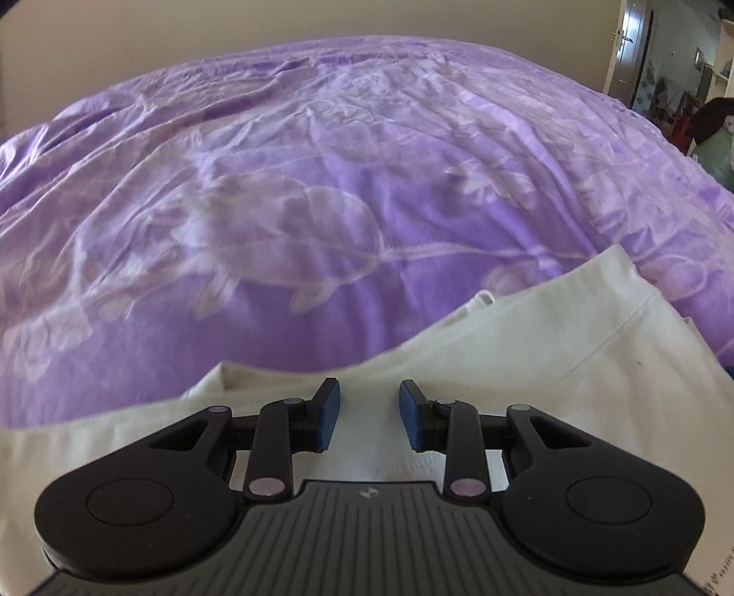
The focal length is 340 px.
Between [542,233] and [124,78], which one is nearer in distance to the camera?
[542,233]

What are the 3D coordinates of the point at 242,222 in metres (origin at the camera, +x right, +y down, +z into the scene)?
(-0.082, -0.055, 0.209)

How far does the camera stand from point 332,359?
167 mm

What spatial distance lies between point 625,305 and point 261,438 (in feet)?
0.767

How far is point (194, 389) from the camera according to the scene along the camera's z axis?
0.417 ft

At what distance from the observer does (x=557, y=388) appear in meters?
0.147

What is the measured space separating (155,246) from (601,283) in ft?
0.984

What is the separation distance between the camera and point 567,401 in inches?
5.63

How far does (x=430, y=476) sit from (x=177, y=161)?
32.0 centimetres

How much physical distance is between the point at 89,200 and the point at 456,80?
0.589 meters

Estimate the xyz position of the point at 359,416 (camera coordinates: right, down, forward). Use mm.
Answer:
(-3, 45, 135)

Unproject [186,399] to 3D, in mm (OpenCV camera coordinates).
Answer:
(-75, 38, 124)

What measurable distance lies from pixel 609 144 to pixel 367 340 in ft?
1.486

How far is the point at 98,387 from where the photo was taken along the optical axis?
131 millimetres

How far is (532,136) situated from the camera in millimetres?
328

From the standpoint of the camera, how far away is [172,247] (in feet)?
0.619

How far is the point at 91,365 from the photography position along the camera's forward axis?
0.136 metres

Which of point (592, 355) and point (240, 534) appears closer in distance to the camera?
point (240, 534)

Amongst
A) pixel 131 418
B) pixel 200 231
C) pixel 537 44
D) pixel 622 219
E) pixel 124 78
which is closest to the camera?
pixel 131 418

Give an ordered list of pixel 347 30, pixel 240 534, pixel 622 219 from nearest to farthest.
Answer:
pixel 240 534 < pixel 622 219 < pixel 347 30

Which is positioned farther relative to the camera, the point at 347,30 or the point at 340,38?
the point at 347,30

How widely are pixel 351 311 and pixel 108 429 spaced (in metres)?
0.141

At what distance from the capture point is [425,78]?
50.2cm
